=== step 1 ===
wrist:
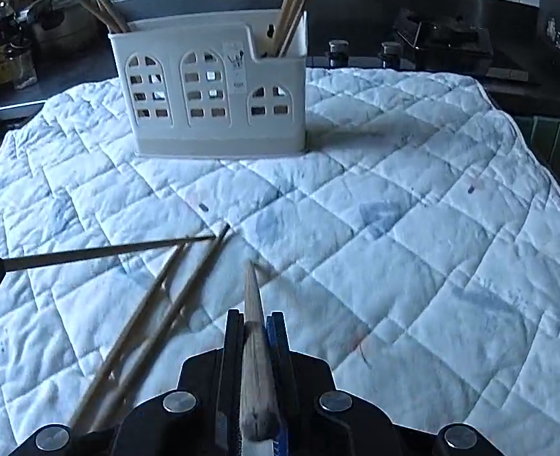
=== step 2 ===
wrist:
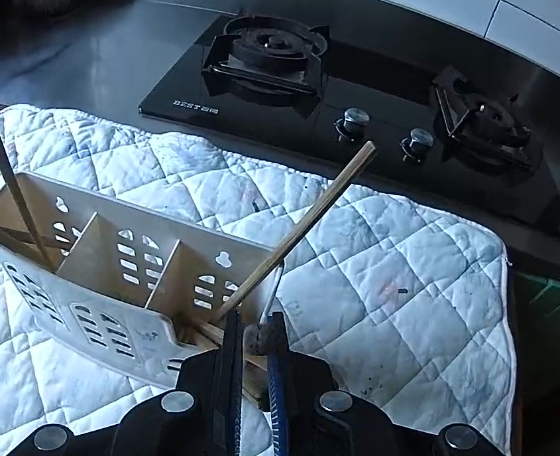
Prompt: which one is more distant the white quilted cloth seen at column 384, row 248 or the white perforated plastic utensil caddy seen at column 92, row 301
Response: the white quilted cloth

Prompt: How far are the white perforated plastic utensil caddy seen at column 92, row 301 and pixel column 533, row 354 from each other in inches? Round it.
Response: 34 inches

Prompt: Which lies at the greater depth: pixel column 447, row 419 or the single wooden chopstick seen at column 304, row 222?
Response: pixel column 447, row 419

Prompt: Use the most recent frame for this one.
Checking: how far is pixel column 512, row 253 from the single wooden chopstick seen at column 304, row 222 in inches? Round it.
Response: 18 inches

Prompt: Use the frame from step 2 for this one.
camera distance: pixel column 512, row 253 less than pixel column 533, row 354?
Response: yes

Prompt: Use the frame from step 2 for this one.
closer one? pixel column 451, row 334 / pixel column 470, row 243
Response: pixel column 451, row 334

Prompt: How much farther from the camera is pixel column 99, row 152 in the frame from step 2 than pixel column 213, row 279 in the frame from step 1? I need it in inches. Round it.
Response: 7 inches

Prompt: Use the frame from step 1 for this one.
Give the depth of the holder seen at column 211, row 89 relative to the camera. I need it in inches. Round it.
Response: 15 inches

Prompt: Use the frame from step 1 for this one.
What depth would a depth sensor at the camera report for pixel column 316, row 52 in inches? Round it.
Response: 32 inches

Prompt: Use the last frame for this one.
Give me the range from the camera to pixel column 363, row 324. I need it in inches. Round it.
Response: 15 inches

